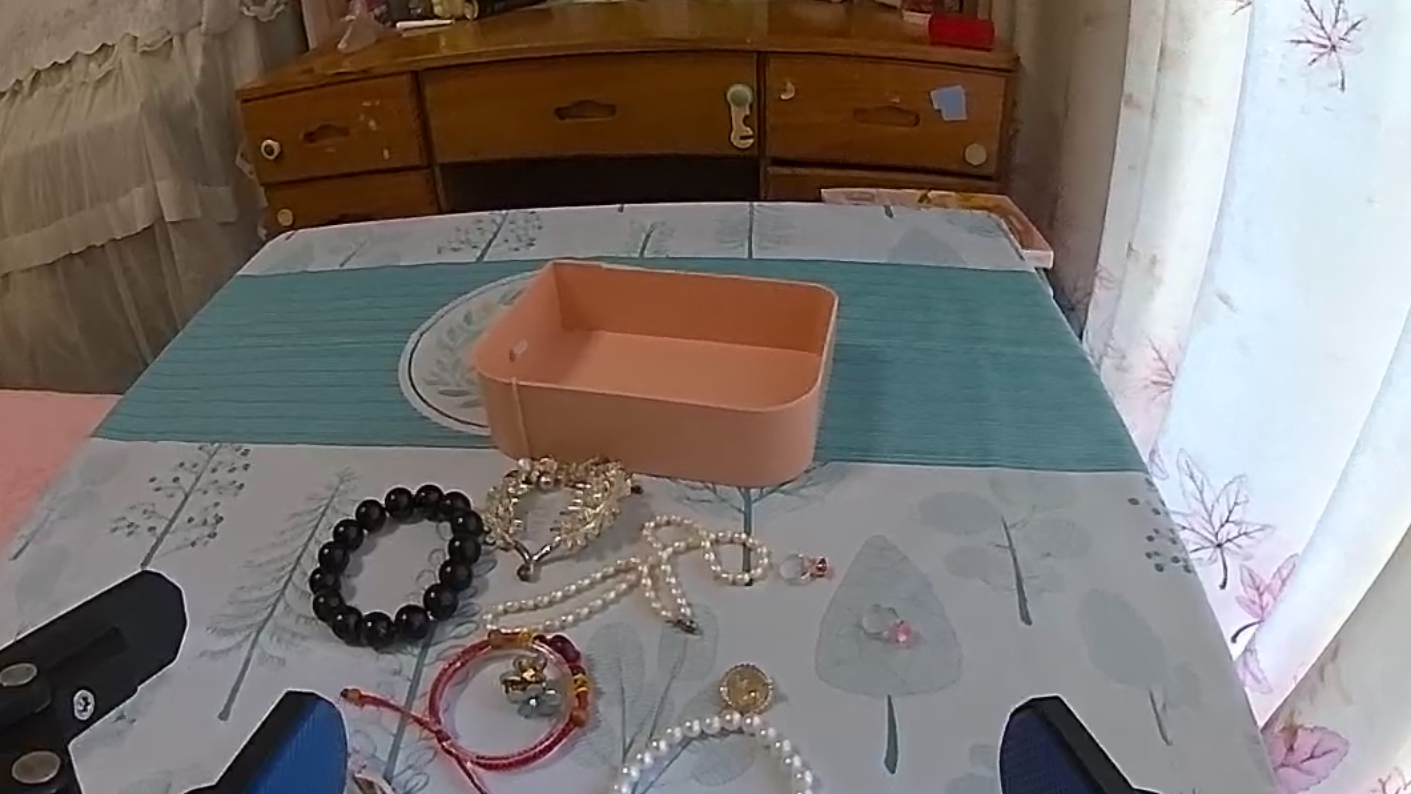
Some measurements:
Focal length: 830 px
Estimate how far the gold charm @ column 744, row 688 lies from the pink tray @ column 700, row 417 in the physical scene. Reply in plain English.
The real-world distance between the pink tray @ column 700, row 417 and the gold charm @ column 744, row 688 is approximately 5.8 inches.
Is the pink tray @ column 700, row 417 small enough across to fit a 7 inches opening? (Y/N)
N.
